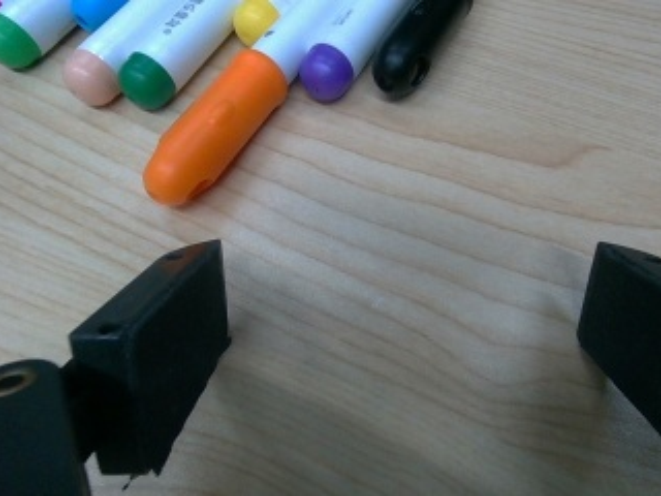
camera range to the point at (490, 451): 9.0 centimetres.
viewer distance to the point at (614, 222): 11.2 centimetres.
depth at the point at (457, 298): 10.5 centimetres.
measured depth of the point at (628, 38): 14.2 centimetres.
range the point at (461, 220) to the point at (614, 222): 4.0 centimetres.
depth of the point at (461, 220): 11.5 centimetres.
